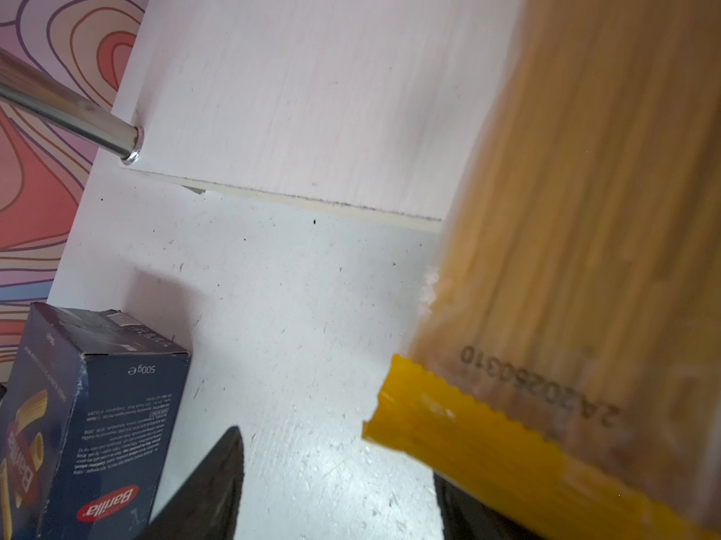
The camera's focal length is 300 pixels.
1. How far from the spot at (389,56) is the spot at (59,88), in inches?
8.5 inches.
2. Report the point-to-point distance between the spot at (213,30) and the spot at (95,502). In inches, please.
12.4 inches.
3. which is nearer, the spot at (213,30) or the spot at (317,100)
The spot at (317,100).
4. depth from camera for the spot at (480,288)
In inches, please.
2.8 inches.
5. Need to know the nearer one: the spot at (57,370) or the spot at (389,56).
The spot at (389,56).
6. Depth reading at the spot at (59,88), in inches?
7.0 inches.
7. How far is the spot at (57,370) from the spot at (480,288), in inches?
11.0 inches.
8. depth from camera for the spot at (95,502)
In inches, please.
7.4 inches.
